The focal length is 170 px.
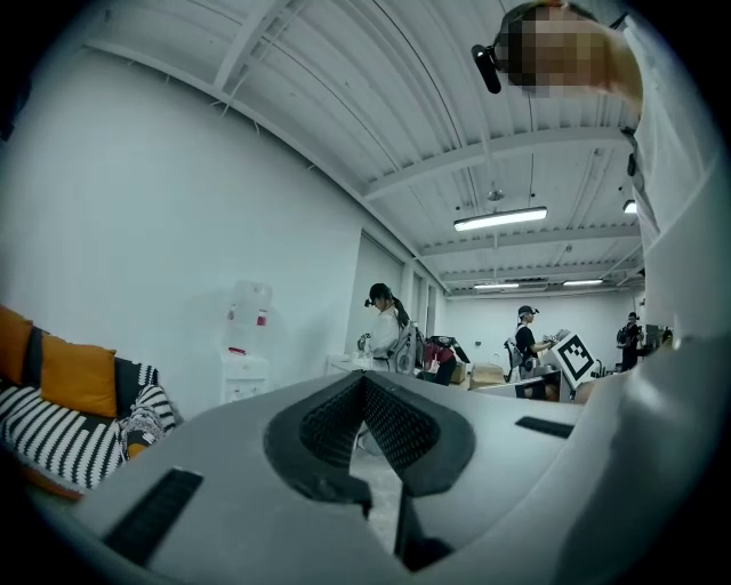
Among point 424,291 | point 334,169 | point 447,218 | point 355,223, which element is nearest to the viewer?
point 334,169

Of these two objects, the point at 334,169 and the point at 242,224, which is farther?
the point at 334,169

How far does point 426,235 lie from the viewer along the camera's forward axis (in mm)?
3096

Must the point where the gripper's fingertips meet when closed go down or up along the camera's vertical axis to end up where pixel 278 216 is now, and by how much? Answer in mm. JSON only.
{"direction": "up", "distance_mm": 686}

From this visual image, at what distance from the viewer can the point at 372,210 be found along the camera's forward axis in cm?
227.6

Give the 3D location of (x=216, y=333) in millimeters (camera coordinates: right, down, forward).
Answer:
(-1019, 321, 959)

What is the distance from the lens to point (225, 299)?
103.3 cm

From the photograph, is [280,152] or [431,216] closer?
[280,152]

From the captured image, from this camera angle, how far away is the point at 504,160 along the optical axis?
128.4 centimetres

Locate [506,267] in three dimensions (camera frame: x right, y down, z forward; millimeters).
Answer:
(3637, -483, 3629)

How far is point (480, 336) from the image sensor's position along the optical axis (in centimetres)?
439.4

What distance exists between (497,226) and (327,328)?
293.7 centimetres

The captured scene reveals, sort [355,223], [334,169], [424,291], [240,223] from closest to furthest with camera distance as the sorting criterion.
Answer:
[240,223] < [334,169] < [355,223] < [424,291]

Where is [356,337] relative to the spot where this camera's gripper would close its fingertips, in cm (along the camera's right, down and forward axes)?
(-9.7, 63.6, 216.8)

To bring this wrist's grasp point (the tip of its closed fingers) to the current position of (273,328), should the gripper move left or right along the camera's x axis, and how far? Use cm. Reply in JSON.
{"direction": "left", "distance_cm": 75.0}

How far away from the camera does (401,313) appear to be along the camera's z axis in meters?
1.479

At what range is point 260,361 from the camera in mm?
926

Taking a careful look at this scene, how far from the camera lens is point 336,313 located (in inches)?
73.42

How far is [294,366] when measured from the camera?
1408 millimetres

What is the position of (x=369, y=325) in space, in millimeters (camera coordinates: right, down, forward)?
(89, 573, 2539)

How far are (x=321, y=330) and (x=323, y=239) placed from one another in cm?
96.8

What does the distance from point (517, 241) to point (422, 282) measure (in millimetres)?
2393

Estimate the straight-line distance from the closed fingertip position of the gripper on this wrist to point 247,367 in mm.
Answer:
1090

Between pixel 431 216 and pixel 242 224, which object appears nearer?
pixel 242 224

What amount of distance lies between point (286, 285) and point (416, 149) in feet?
6.170

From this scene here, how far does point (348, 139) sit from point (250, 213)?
123.3cm

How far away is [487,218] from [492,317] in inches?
151.58
